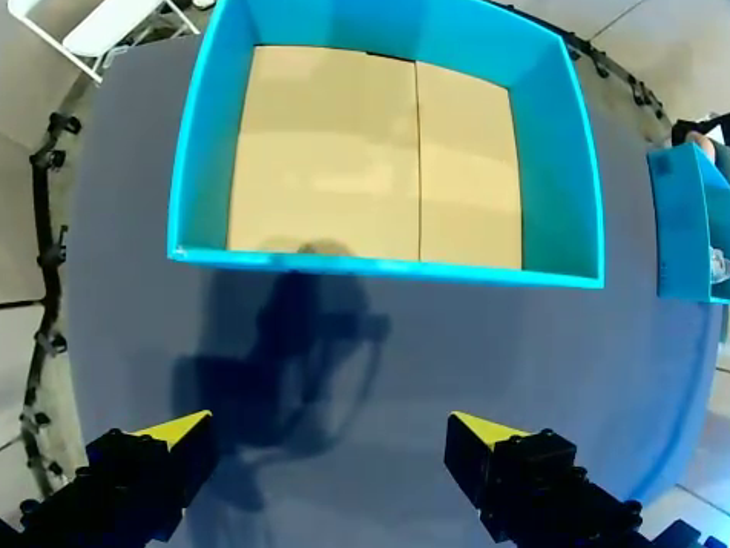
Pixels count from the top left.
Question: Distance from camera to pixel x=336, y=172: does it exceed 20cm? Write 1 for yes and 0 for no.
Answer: 1

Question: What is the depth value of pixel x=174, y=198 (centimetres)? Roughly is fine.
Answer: ~19cm

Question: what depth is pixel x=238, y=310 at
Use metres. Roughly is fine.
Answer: ~0.33m

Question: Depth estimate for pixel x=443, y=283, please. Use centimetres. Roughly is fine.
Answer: ~37cm

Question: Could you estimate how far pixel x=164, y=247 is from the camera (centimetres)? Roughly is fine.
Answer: ~32cm

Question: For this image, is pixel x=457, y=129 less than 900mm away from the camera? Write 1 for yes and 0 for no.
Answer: 1

